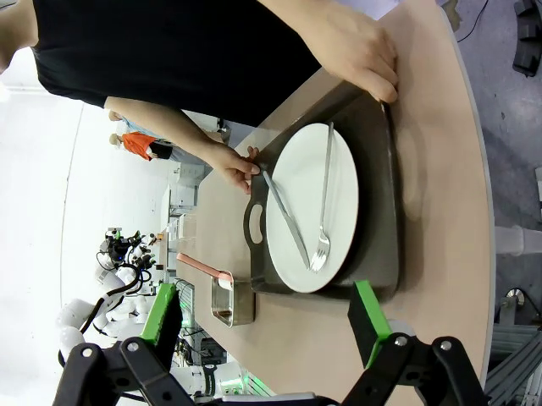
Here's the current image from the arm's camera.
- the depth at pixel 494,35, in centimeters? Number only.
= 87.0
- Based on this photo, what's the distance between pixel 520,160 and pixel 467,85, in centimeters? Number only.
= 91.0
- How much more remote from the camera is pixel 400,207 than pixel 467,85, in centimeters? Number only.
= 7.3
